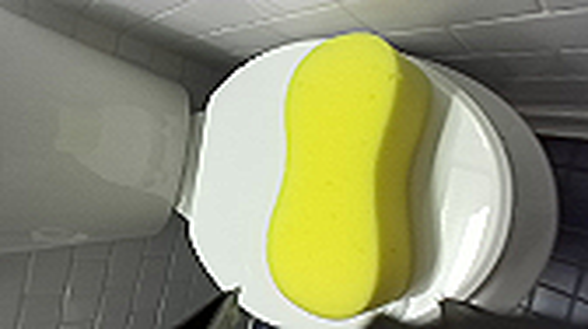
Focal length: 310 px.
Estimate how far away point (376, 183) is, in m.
0.238
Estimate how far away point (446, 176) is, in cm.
25.1
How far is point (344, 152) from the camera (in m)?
0.252
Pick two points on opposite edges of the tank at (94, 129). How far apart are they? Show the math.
Real size ≈ 34.6 cm
Edge pixels: (94, 50), (94, 239)
Size in pixels = 239 − 50 = 189 px
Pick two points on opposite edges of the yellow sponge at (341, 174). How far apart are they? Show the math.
Real size ≈ 10.4 cm
Edge pixels: (289, 169), (408, 181)
Size in pixels = √((408 − 289)² + (181 − 169)²) = 120 px
